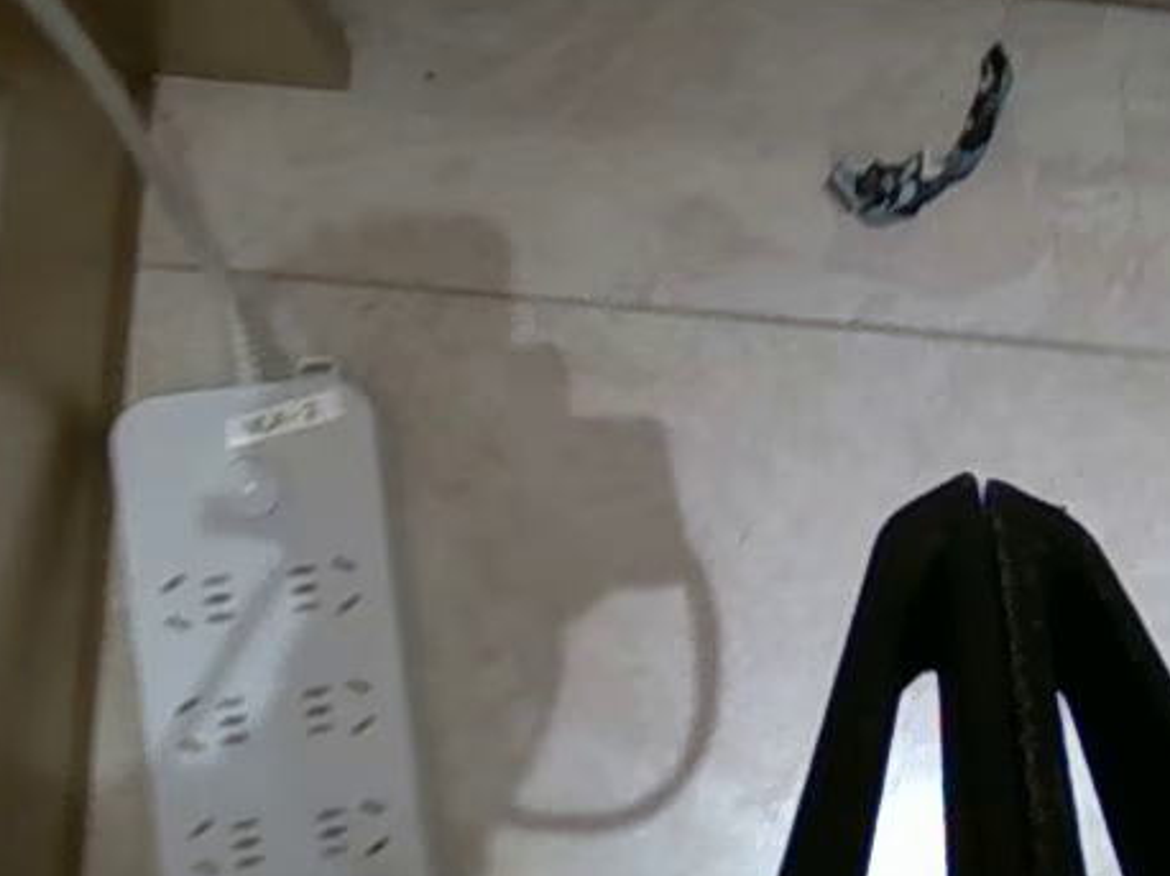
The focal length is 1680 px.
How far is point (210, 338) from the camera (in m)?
0.564
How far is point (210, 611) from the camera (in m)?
0.530
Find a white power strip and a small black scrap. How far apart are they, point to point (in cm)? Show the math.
White power strip: pixel (241, 460), depth: about 53.4 cm
Small black scrap: pixel (877, 187), depth: about 58.6 cm
Difference in the image plane: about 22.8 cm
Depth difference = 58.6 - 53.4 = 5.2 cm
Straight-line distance = sqrt(difference in the image plane^2 + depth difference^2) = sqrt(22.8^2 + 5.2^2) = 23.4 cm
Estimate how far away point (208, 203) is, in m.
0.569
